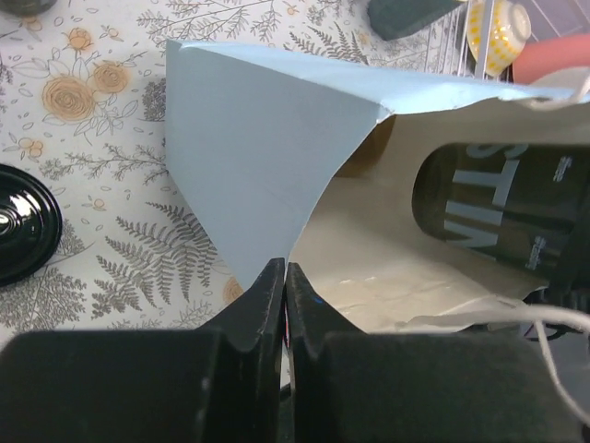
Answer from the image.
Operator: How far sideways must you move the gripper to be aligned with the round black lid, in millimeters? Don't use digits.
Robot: Left one hundred ninety-eight millimetres.
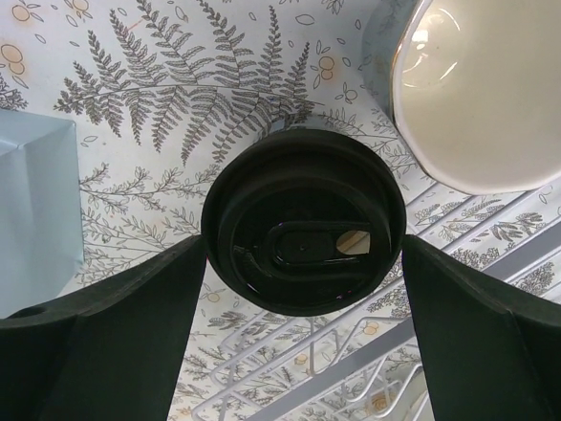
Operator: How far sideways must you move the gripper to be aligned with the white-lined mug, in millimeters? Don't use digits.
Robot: Right ninety-one millimetres.
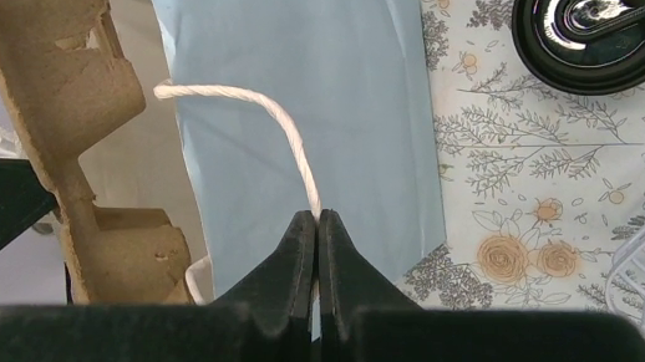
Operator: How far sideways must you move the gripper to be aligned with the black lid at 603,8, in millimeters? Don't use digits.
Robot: Right one hundred forty-eight millimetres.
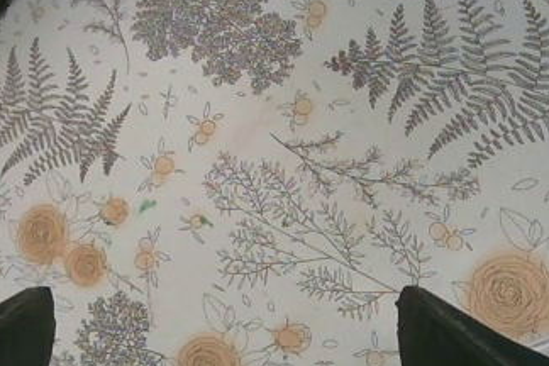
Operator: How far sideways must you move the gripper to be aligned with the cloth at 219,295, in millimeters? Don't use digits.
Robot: Left five millimetres.
